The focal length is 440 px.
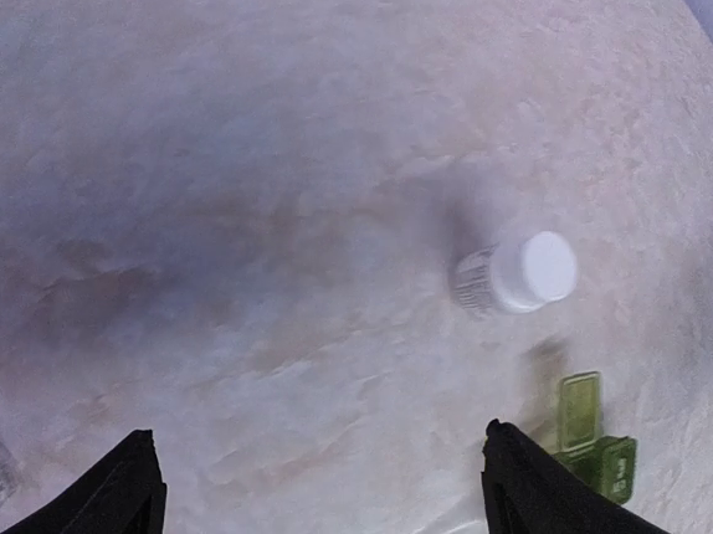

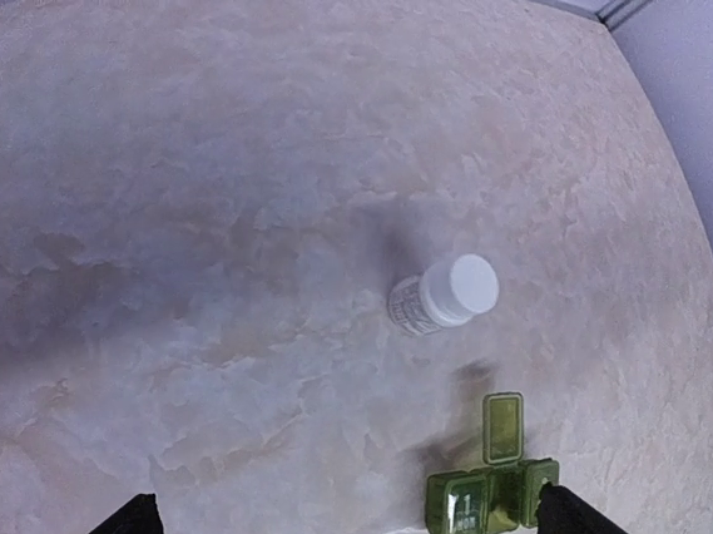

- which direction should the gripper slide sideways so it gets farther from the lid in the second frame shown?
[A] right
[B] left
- [B]
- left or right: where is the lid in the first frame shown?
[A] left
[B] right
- [B]
